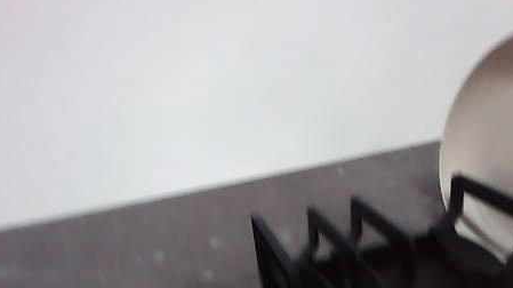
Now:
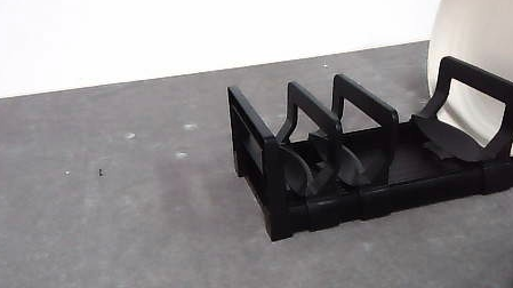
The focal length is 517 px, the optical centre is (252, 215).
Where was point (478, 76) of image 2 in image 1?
[489, 192]
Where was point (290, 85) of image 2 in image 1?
[309, 209]
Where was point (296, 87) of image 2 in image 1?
[315, 212]
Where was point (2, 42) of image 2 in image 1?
[40, 172]
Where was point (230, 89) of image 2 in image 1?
[252, 218]
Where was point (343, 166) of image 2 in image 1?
[366, 287]
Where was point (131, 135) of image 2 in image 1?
[161, 255]
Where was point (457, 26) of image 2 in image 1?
[464, 143]
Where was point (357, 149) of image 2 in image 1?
[378, 268]
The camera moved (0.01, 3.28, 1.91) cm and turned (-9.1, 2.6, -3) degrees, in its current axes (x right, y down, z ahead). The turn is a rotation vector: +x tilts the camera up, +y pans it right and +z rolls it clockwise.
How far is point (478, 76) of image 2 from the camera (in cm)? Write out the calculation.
Match in image 1: (489, 192)
Lens distortion: small
Without the rotation = (489, 192) rotated by (9.1, -2.6, 3) degrees = (468, 122)
Parallax in y = 122 - 76 = 46 px
Pixels from centre = 122 - 215 = -93 px
Depth = (focal length × move down - pixels from centre × move ahead) / parallax = (517 × 3.28 - (-93) × 1.91) / 46 = (1695.76 - (-177.63)) / 46 = 1873.39 / 46 = 40.7 cm
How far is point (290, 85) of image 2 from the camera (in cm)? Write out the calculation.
Match in image 1: (309, 209)
Lens distortion: small
Without the rotation = (309, 209) rotated by (9.1, -2.6, 3) degrees = (288, 129)
Parallax in y = 129 - 85 = 44 px
Pixels from centre = 129 - 215 = -86 px
Depth = (focal length × move down - pixels from centre × move ahead) / parallax = (517 × 3.28 - (-86) × 1.91) / 44 = (1695.76 - (-164.26)) / 44 = 1860.02 / 44 = 42.3 cm
